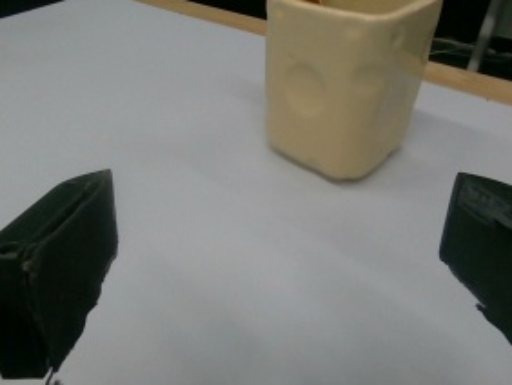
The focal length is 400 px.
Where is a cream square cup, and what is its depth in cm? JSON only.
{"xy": [347, 44], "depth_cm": 20.1}
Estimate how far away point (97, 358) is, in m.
0.177
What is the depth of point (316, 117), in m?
0.238
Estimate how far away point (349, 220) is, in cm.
23.7
